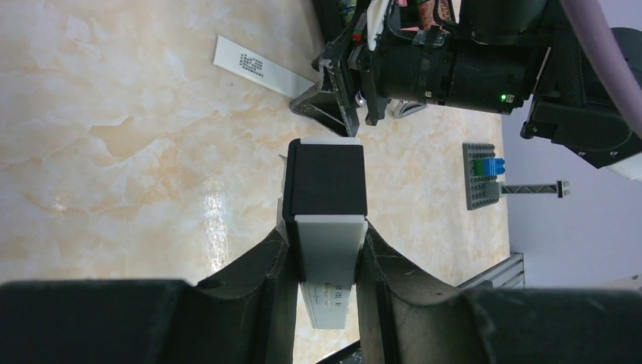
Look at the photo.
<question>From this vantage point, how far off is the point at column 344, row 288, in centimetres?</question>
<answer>13 centimetres</answer>
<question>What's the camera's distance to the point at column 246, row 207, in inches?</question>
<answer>12 inches</answer>
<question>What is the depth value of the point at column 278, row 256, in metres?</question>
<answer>0.09 metres</answer>
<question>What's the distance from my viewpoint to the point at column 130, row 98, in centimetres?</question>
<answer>25 centimetres</answer>
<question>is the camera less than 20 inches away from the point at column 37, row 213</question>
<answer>Yes</answer>
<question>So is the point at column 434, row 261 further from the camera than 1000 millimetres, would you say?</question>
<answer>No</answer>
